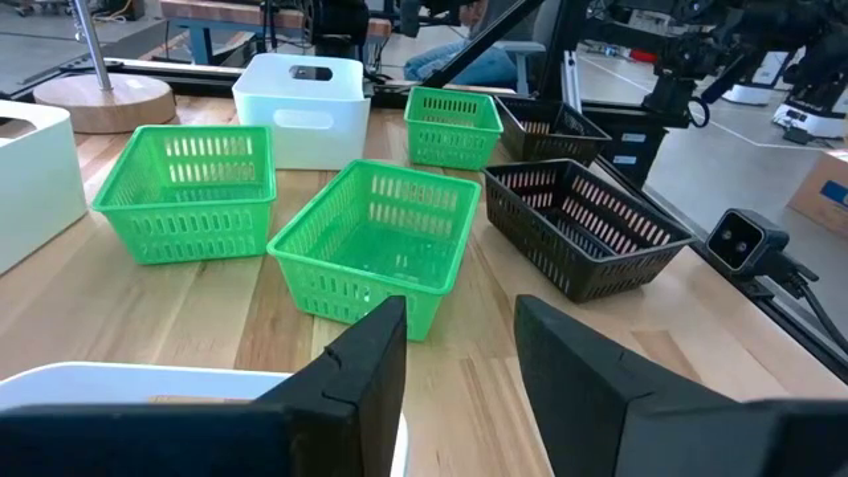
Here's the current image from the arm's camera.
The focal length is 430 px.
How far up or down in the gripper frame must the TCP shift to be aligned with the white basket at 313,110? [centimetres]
up: 3.3 cm
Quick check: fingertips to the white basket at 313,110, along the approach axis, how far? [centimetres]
35.9 cm
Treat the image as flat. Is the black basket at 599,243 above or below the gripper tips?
above
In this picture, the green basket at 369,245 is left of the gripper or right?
left
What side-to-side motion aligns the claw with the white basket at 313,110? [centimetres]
left: 12.7 cm
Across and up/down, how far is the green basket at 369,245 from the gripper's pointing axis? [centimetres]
left: 6.1 cm; down: 7.3 cm
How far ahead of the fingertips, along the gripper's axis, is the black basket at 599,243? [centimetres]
29.3 cm
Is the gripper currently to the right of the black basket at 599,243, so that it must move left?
no
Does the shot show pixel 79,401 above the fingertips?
no
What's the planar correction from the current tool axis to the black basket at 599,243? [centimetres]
right: 15.5 cm; down: 8.6 cm
